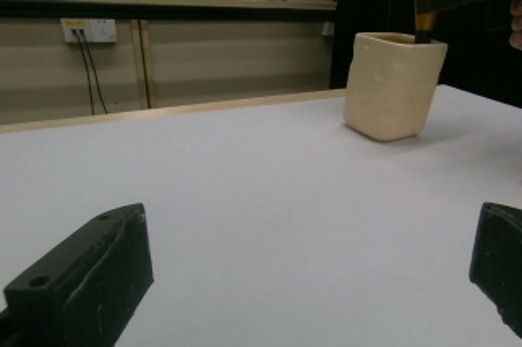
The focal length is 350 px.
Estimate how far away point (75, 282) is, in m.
0.063
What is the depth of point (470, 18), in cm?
92.6
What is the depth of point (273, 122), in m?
0.446
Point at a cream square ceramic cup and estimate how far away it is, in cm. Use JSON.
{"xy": [396, 65], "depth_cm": 36.2}
